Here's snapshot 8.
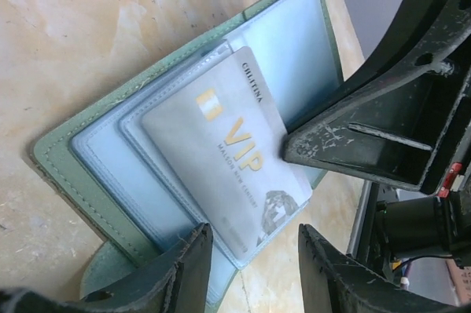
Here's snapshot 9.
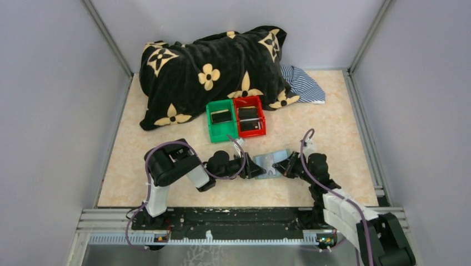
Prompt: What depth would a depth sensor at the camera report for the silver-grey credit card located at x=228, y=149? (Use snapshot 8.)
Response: 146 mm.

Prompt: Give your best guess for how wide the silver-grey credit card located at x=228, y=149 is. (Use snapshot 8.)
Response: 55 mm.

